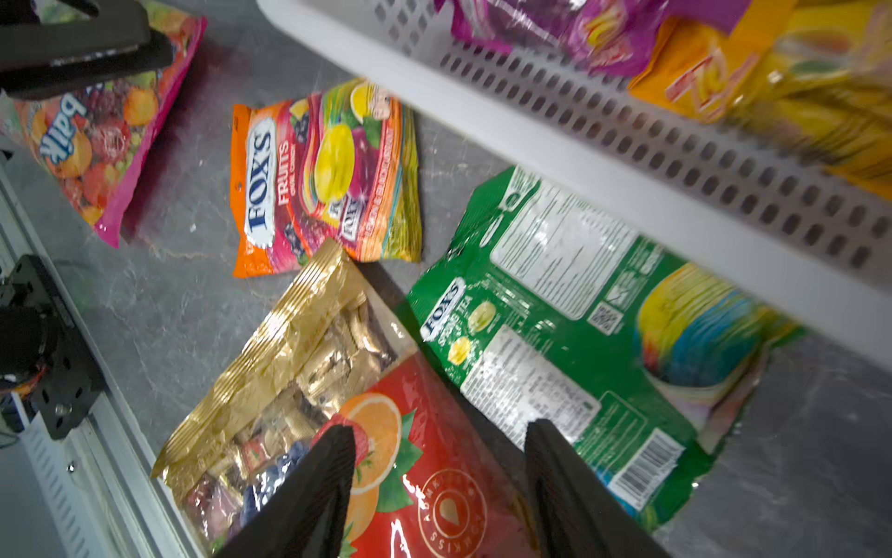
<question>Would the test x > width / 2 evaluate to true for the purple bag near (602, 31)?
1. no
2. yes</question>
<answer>2</answer>
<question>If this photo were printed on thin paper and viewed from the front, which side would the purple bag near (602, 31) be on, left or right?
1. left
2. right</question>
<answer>2</answer>
